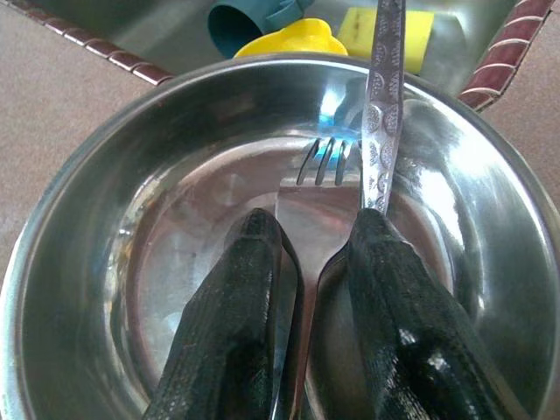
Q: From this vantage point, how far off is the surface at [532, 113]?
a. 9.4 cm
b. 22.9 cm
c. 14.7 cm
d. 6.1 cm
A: c. 14.7 cm
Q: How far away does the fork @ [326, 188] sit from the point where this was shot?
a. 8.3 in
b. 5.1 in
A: b. 5.1 in
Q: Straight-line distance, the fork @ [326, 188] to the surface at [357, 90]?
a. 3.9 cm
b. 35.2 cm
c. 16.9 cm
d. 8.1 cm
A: a. 3.9 cm
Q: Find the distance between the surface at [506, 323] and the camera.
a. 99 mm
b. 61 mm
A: a. 99 mm
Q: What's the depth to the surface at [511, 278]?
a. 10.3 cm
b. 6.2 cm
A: a. 10.3 cm
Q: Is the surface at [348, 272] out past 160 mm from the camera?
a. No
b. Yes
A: a. No
